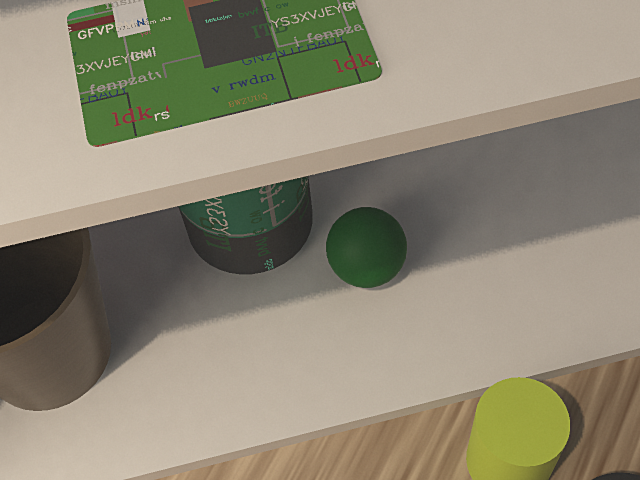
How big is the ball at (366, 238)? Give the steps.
Actual size: about 3.8 cm
Edges: (366, 207), (366, 287)
Size in pixels = 287 - 207 = 80 px
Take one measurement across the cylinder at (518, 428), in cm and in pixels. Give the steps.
Actual size: about 4.0 cm
Edges: (472, 428), (569, 428)
Size in pixels = 569 - 472 = 97 px
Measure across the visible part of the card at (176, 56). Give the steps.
Actual size: about 8.6 cm
Edges: (77, 81), (359, 13)
Size in pixels = sqrt((359 - 77)^2 + (81 - 13)^2) = 290 px
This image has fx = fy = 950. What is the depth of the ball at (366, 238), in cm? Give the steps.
Depth = focal length * actual size / size in pixels = 950 * 3.8 / 80 = 45.1 cm
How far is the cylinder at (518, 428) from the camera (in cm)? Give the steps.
Depth = focal length * actual size / size in pixels = 950 * 4.0 / 97 = 39.2 cm
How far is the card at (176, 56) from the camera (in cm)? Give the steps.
Depth = focal length * actual size / size in pixels = 950 * 8.6 / 290 = 28.2 cm
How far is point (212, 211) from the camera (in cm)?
42.8
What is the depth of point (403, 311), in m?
0.467
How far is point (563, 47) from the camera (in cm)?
27.3
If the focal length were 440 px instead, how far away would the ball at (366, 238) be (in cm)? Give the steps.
Depth = focal length * actual size / size in pixels = 440 * 3.8 / 80 = 20.9 cm
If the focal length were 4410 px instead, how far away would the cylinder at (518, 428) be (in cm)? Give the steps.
Depth = focal length * actual size / size in pixels = 4410 * 4.0 / 97 = 181.9 cm
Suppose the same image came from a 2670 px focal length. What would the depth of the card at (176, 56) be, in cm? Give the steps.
Depth = focal length * actual size / size in pixels = 2670 * 8.6 / 290 = 79.2 cm
